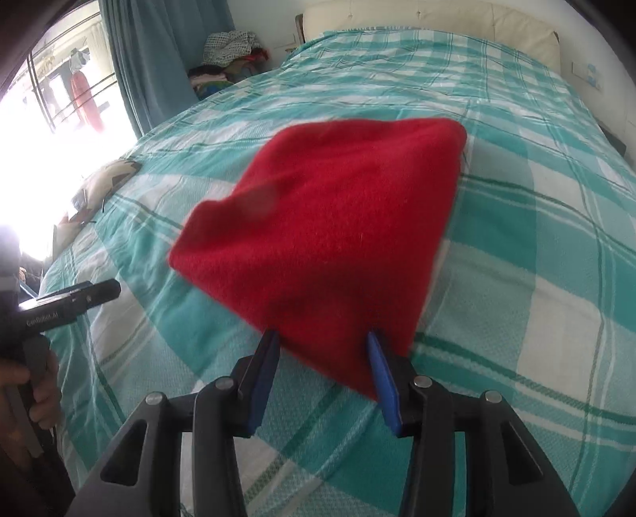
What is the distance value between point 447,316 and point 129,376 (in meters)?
0.238

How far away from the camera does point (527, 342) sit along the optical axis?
104 mm

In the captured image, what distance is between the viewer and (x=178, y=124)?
61.6 centimetres

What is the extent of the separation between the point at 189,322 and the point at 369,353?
0.135 meters

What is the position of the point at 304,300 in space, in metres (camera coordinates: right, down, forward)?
(-0.009, 0.014, 0.125)

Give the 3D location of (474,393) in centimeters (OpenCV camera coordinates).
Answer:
(7.9, 6.2, 9.8)

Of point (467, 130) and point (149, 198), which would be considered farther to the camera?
point (149, 198)

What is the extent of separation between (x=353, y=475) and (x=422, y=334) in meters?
0.083

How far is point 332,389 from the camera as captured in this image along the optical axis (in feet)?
0.382

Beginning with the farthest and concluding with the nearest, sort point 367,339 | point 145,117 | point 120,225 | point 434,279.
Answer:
point 145,117 → point 120,225 → point 434,279 → point 367,339

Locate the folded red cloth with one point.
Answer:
[329, 235]

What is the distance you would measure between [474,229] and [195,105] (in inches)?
49.03

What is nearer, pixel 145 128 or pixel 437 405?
pixel 437 405

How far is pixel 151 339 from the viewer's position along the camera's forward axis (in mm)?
162

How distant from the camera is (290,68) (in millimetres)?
965

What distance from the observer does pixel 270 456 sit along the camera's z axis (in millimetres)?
99

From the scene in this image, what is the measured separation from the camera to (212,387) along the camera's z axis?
0.072m

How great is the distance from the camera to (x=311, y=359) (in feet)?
0.392
